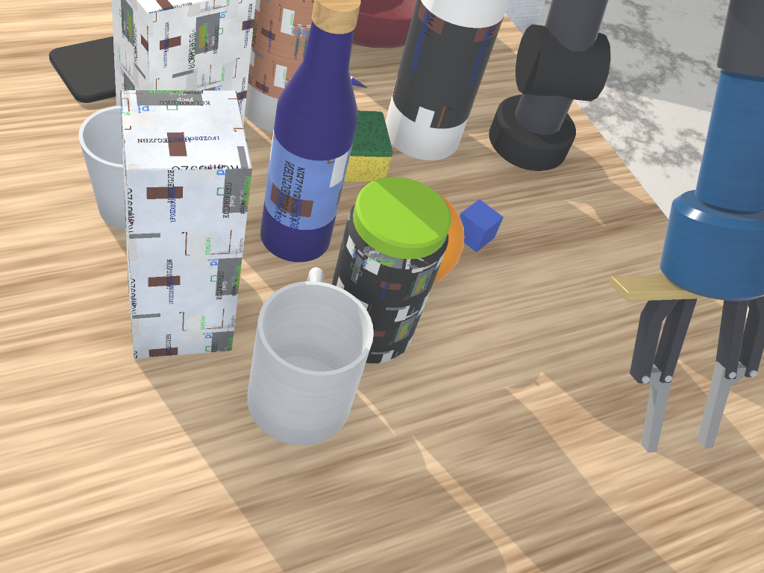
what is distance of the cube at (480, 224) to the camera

The camera is 75.2 centimeters from the cube at (480, 224).

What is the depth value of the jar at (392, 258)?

I'd estimate 57.7 centimeters.

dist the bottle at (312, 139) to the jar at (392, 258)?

It comes to 11.1 centimeters.

